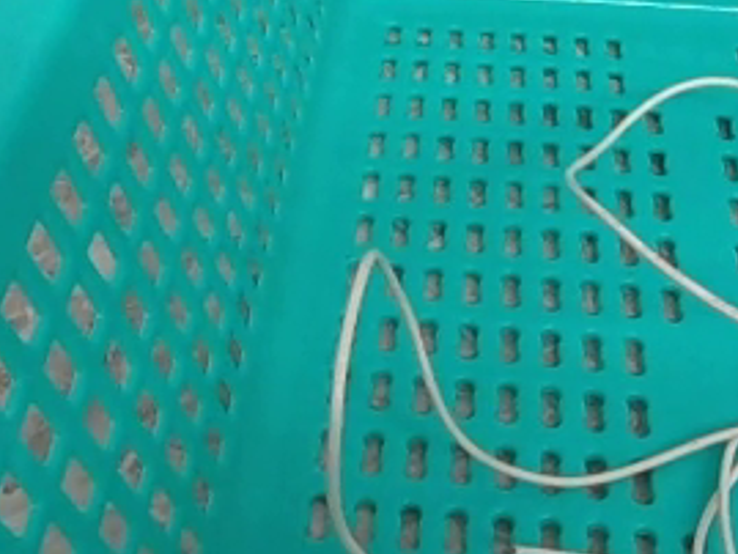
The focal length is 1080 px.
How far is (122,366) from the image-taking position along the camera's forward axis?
6.96 inches

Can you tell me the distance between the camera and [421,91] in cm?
29.3

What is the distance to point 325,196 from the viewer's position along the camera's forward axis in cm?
26.7

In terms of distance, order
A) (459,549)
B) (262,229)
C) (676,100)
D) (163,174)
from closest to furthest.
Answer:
1. (163,174)
2. (459,549)
3. (262,229)
4. (676,100)

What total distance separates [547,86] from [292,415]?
0.403 feet

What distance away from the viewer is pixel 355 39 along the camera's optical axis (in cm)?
30.4

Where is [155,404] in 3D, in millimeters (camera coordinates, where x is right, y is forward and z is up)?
(-37, 185, -22)

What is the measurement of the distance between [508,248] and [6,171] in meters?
0.149

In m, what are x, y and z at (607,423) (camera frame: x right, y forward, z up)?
(0.049, 0.228, -0.030)

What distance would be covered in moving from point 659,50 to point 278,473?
0.544 feet

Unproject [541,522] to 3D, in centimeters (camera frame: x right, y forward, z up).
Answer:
(3.3, 21.6, -4.7)

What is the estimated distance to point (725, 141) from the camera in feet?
0.920

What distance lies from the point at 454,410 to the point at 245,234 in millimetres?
57

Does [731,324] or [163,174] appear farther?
[731,324]

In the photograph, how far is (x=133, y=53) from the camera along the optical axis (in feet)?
0.590

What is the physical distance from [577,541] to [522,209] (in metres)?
0.086

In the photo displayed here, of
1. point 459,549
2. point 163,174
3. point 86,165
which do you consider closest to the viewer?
point 86,165

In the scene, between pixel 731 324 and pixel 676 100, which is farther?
pixel 676 100

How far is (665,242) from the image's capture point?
10.27 inches

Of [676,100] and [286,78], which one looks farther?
[676,100]

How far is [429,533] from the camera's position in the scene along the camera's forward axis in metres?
0.213

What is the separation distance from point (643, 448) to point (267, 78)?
115 mm

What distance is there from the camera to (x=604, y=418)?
23.0 cm
